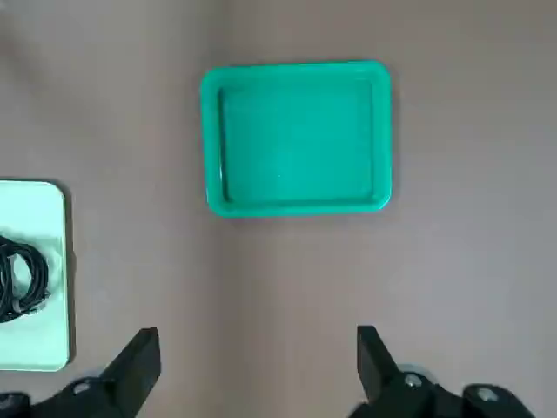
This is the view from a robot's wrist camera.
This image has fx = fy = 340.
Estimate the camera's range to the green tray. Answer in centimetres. 62.2 centimeters
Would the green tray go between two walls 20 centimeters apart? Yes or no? no
